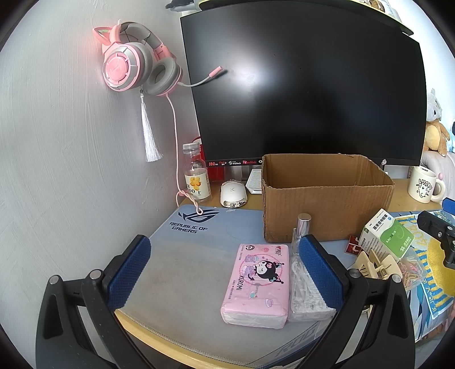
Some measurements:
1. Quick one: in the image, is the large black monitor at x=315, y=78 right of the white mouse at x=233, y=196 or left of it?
right
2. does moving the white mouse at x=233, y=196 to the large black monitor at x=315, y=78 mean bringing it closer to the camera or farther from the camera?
closer
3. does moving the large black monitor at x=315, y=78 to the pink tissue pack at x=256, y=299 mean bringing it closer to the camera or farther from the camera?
closer
